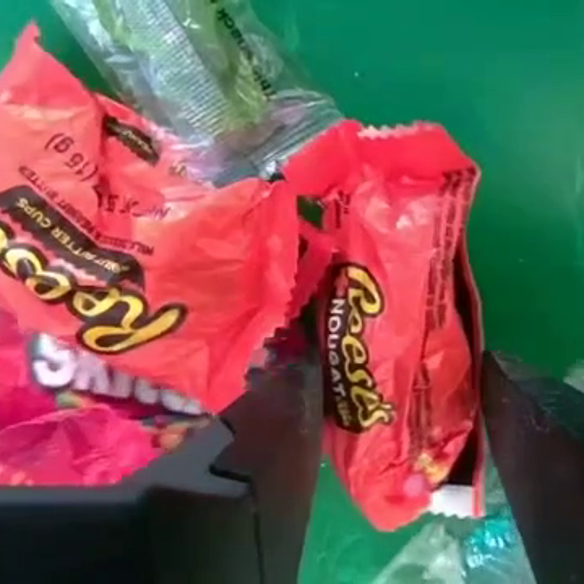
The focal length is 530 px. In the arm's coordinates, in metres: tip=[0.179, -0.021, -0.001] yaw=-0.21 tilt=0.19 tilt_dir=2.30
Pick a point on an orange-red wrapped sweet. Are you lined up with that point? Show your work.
Orange-red wrapped sweet: at (393, 365)
Spot straight below the gripper: (416, 381)
Error right in the picture ≈ -0.004 m
Error up in the picture ≈ 0.009 m
Picture right, in the arm's axes = (cos(yaw), sin(yaw)) = (cos(-0.21), sin(-0.21)) = (0.978, -0.208)
Picture up, in the arm's axes = (-sin(yaw), cos(yaw)) = (0.208, 0.978)
Move = error right × picture right + error up × picture up = -0.004 × (0.978, -0.208) + 0.009 × (0.208, 0.978) = (-0.002, 0.010) m
New position = tip + move = (0.179, -0.021) + (-0.002, 0.010) = (0.177, -0.011) m
Length of the move = √((-0.002)² + 0.010²) = 0.010 m
Lined up (within 0.02 m)? 0.010 < 0.02, so yes
